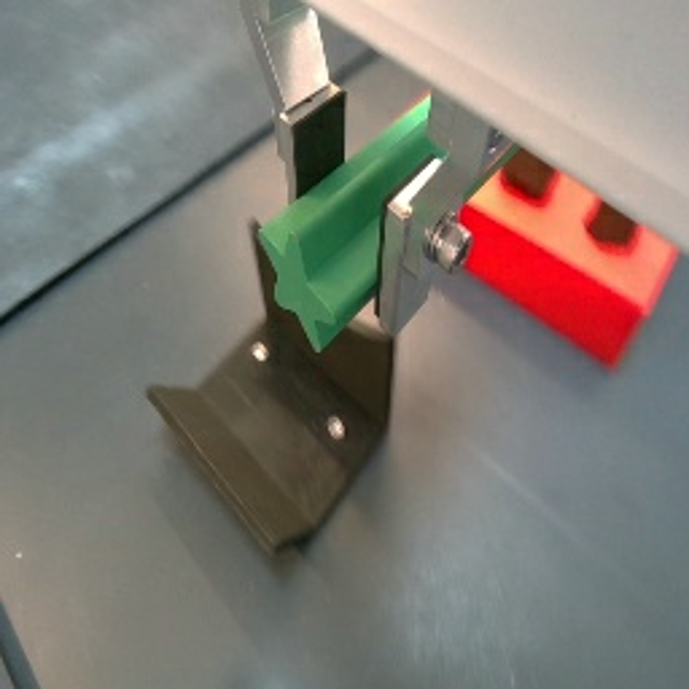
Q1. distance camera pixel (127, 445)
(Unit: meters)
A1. 0.291

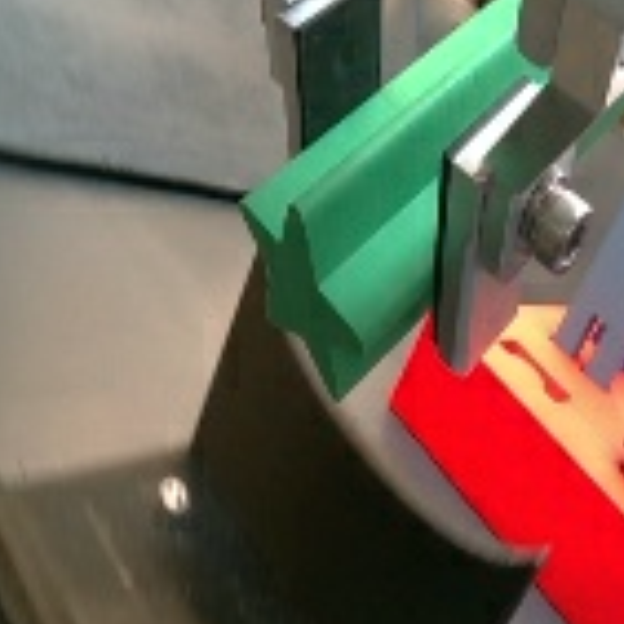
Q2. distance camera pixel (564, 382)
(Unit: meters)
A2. 0.373

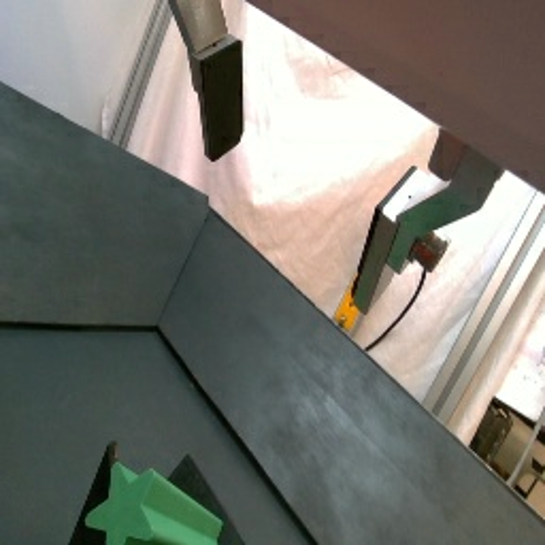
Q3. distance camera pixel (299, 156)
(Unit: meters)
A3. 0.674

